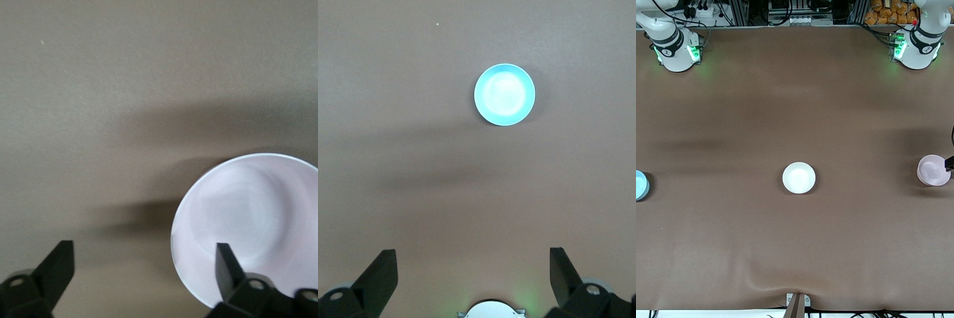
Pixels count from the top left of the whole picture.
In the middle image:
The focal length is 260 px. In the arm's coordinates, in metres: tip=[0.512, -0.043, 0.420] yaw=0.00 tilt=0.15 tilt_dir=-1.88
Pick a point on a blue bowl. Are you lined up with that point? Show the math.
Blue bowl: pixel (505, 94)
Going straight down, the gripper lands at: (492, 135)
Error right in the image ≈ 0.028 m
Error up in the image ≈ 0.089 m
Image right, in the arm's axes = (cos(yaw), sin(yaw)) = (cos(0.00), sin(0.00)) = (1.000, 0.000)
Image up, in the arm's axes = (-sin(yaw), cos(yaw)) = (0.000, 1.000)
Move = error right × image right + error up × image up = 0.028 × (1.000, 0.000) + 0.089 × (0.000, 1.000) = (0.028, 0.089) m
New position = tip + move = (0.512, -0.043) + (0.028, 0.089) = (0.540, 0.046) m
Length of the move = √(0.028² + 0.089²) = 0.093 m
Lined up (within 0.02 m)? 0.093 ≥ 0.02, so no
